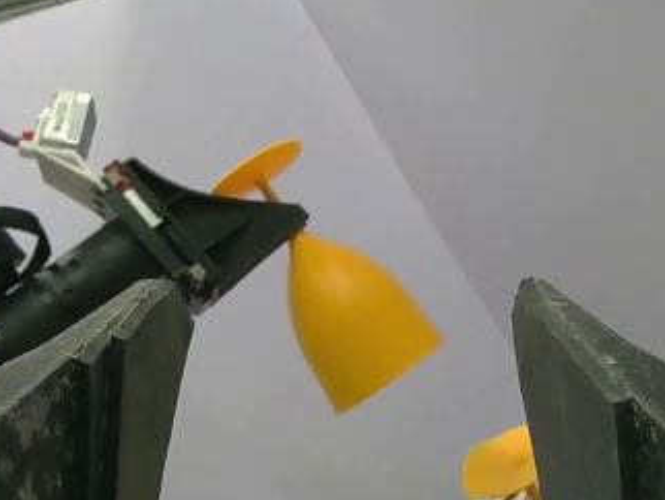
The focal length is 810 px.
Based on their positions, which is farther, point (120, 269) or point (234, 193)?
point (234, 193)

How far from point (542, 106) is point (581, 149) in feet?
0.202

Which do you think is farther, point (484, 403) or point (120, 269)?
point (484, 403)

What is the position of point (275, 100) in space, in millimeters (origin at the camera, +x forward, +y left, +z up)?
(1035, 72, 193)

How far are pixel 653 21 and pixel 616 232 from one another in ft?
0.813

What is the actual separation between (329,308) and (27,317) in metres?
0.172

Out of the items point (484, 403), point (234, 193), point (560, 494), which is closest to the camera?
point (560, 494)

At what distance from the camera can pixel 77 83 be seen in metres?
0.930

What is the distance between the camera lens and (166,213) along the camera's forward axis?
19.59 inches

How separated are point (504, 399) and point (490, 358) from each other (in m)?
0.056

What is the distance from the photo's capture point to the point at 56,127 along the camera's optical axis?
1.635 ft

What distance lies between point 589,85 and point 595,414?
2.448ft

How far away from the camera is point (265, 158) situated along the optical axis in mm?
549

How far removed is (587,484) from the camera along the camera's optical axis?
3.85 inches

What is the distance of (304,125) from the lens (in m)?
1.045

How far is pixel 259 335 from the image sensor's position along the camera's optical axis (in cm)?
94.8

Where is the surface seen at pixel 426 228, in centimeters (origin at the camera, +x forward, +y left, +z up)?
(108.5, -12.7, 3.0)

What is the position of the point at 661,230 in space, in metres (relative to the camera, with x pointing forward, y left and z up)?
(0.806, -0.335, 0.020)

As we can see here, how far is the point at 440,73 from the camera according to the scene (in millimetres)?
937

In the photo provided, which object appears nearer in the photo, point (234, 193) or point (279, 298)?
point (234, 193)

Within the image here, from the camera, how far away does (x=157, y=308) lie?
0.134m

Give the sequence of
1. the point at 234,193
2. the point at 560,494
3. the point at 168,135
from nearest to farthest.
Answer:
the point at 560,494 < the point at 234,193 < the point at 168,135

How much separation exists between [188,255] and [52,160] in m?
0.102
